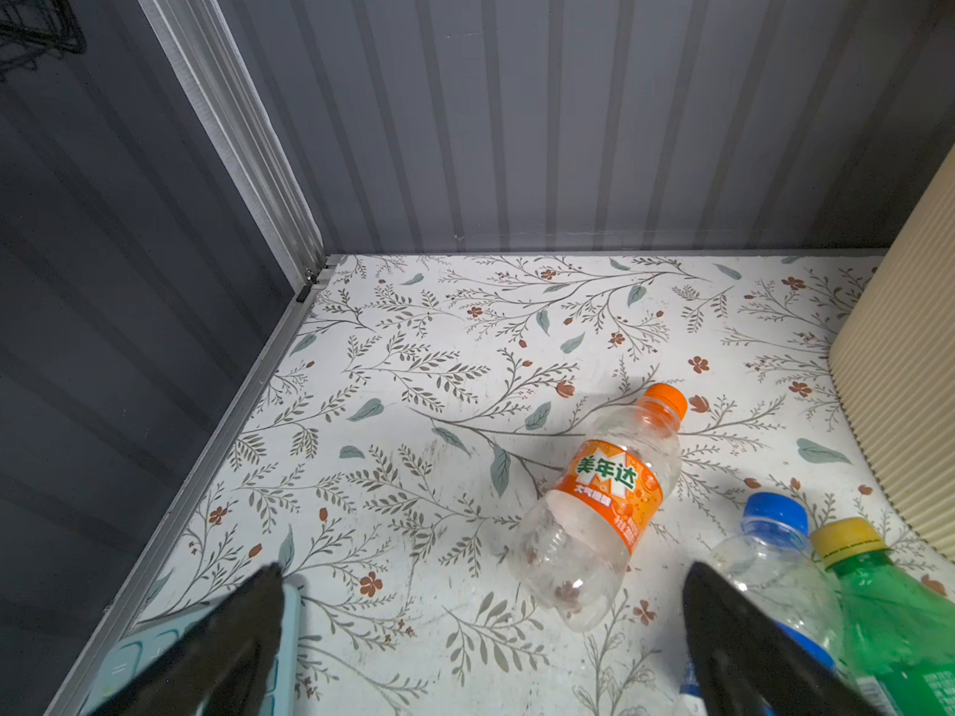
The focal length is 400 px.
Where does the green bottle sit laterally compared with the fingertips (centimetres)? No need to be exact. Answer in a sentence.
For the fingers to line up with the green bottle, the hand should shift 19 cm to the right.

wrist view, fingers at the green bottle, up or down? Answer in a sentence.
Going by the hand-eye camera, the hand must shift toward the green bottle down.

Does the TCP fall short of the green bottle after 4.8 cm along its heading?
nope

